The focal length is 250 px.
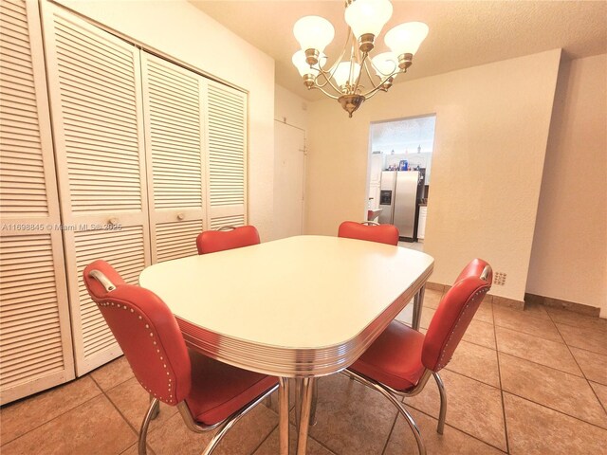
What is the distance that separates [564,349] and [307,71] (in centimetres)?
270

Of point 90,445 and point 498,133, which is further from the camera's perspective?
point 498,133

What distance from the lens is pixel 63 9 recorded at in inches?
51.1

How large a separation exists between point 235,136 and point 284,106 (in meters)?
1.28

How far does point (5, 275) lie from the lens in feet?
3.96

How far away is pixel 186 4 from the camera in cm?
179

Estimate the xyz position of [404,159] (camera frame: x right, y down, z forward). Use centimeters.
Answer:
(262, -176, 648)

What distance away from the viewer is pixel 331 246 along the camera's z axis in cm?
168

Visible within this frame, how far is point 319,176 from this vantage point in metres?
3.72

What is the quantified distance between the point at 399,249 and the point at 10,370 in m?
2.23

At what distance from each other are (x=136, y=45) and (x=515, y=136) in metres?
3.23

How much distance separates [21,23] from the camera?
3.86 feet

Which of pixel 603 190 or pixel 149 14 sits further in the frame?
pixel 603 190

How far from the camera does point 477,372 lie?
63.7 inches

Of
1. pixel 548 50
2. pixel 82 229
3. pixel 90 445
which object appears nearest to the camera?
pixel 90 445

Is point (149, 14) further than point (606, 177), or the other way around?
point (606, 177)

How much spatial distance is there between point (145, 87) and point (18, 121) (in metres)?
0.70

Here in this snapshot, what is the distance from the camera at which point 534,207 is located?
2373 millimetres

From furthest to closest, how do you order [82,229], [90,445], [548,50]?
[548,50], [82,229], [90,445]

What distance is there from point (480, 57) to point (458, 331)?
108 inches

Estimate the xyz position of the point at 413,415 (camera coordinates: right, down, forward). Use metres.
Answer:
(0.57, 0.97, 1.29)

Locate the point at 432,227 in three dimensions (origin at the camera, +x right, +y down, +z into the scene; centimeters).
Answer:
(149, -1, 289)

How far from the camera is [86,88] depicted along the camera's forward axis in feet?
4.58
